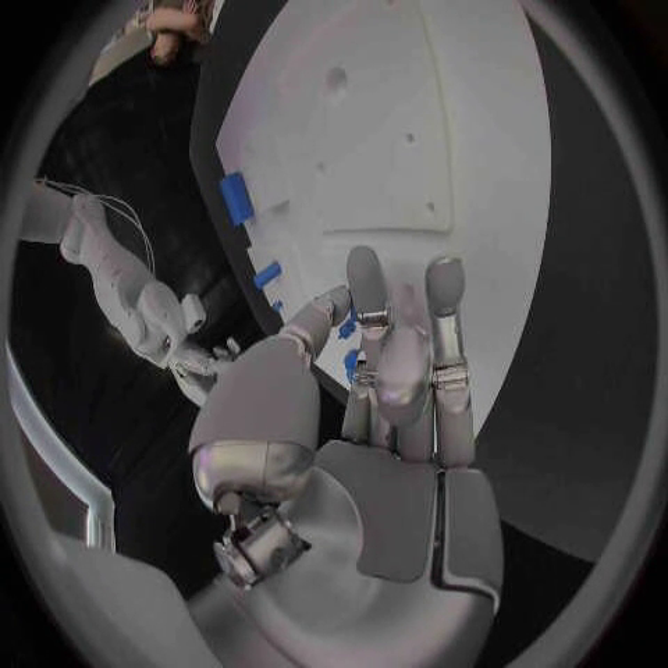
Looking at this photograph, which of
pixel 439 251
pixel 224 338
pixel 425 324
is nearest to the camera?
pixel 439 251

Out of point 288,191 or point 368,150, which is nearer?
point 368,150

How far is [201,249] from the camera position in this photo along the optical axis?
2.847 feet

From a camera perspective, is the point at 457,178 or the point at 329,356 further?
the point at 329,356

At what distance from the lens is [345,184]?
114 millimetres

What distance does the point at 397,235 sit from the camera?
0.372ft

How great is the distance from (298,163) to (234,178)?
0.13m

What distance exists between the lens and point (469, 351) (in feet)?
0.38

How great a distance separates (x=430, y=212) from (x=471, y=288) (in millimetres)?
43

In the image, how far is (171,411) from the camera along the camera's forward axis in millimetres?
976

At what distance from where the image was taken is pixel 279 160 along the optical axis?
0.14m

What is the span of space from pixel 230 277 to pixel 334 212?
1.13m

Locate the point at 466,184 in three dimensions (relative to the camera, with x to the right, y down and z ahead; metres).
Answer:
(0.063, -0.059, 0.069)

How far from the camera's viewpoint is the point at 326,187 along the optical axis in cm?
12.6

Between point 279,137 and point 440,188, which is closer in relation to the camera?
point 440,188

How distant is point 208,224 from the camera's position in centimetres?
83.4

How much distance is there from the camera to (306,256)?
0.20 metres

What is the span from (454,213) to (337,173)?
78 mm

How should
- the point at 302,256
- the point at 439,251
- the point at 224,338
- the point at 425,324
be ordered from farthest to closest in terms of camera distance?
the point at 224,338 > the point at 302,256 > the point at 425,324 > the point at 439,251

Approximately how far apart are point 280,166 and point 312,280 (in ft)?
0.34

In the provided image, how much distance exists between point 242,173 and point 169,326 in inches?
9.00

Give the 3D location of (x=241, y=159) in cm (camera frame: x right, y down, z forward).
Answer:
(-12.2, -17.9, 18.4)

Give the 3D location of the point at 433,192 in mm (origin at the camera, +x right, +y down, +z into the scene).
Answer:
(49, -58, 80)
